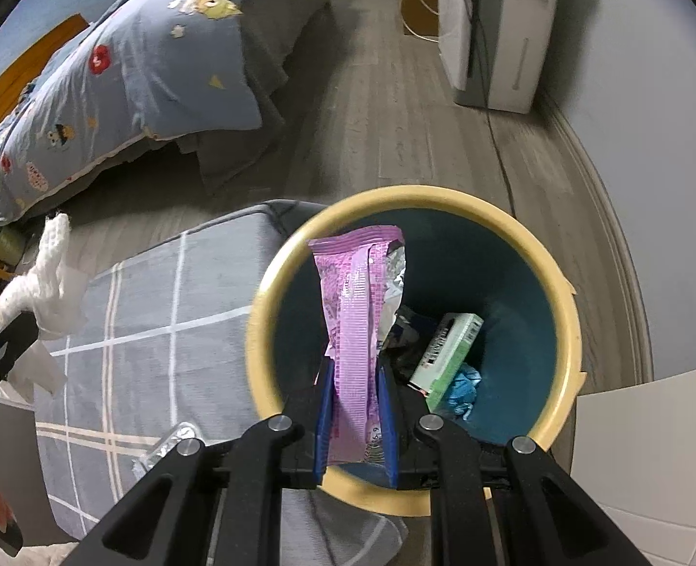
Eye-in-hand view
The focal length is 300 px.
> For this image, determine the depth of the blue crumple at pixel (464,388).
32.1cm
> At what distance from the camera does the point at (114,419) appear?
24.0cm
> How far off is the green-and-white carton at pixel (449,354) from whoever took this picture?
32.3cm
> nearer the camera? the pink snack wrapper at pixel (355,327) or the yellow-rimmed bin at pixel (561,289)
The pink snack wrapper
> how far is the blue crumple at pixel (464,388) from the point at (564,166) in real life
63.9cm
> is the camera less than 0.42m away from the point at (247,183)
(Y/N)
N
